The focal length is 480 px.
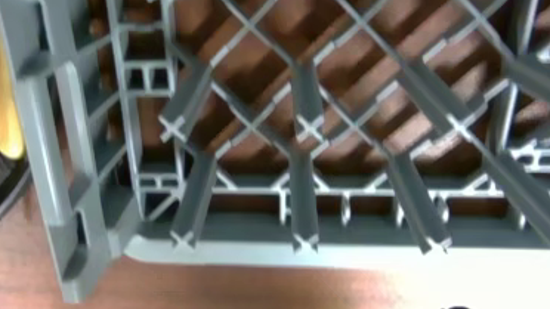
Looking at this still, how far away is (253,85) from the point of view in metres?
0.269

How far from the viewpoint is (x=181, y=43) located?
258 mm

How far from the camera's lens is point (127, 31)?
0.250m

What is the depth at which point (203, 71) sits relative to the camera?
0.774ft

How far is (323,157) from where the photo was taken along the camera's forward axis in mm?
287

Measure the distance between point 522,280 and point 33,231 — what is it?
0.328 metres

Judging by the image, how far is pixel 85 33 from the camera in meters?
0.228

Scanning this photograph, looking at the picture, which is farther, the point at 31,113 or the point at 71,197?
the point at 71,197

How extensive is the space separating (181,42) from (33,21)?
9.5cm

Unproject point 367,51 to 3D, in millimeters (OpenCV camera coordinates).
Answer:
(48, -55, 261)

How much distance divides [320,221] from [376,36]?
111 mm

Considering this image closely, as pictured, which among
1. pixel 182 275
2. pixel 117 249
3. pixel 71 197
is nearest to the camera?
pixel 71 197

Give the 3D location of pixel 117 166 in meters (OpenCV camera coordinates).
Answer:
(-0.095, 0.007, 0.280)

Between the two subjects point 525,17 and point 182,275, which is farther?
point 182,275

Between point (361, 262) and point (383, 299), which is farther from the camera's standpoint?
point (383, 299)

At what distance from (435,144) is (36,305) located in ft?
0.999

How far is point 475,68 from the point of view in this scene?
0.266 metres

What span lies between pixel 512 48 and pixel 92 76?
0.210 meters

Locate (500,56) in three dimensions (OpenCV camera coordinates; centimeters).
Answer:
(11.4, -5.0, 26.2)

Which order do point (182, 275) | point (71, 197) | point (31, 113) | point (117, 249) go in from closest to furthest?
point (31, 113)
point (71, 197)
point (117, 249)
point (182, 275)

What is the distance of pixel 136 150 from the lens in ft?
0.898

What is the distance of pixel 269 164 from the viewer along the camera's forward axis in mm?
287

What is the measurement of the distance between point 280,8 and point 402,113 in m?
0.088
